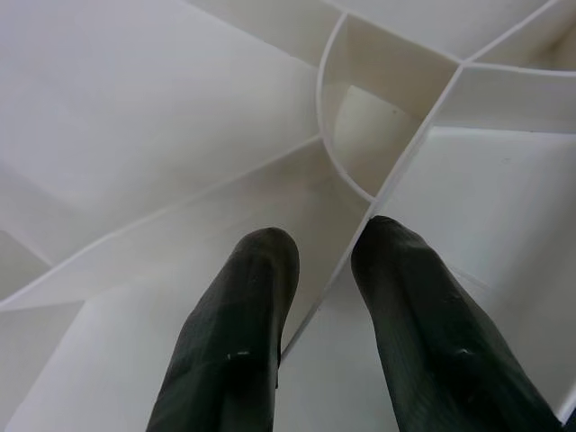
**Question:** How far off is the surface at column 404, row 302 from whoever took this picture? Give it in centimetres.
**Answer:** 6.6 centimetres

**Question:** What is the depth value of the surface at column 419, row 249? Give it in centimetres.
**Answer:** 7.4 centimetres

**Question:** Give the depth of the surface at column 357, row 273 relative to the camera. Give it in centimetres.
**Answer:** 9.6 centimetres

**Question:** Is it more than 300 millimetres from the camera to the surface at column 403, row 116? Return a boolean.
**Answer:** false

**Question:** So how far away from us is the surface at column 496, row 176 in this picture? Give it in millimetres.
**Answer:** 125 millimetres

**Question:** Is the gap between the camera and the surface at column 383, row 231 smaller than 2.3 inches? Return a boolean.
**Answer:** false

